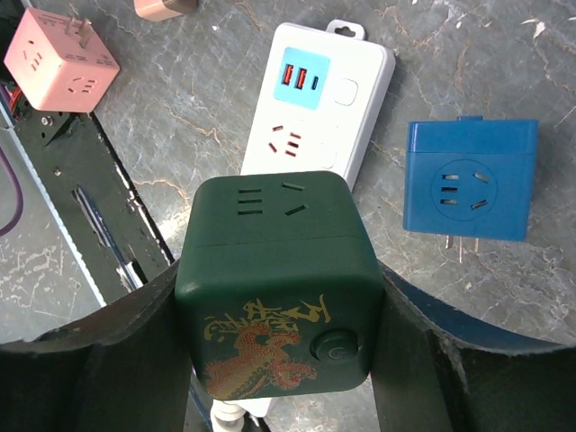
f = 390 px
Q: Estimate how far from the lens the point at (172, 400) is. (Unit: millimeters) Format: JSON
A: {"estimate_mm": 96}
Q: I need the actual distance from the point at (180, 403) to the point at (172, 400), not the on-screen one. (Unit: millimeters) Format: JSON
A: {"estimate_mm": 7}
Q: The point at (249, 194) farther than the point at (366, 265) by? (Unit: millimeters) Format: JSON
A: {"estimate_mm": 27}
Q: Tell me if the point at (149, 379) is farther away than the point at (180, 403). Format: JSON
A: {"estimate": false}
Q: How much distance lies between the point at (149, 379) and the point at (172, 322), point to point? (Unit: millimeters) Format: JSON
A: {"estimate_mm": 18}
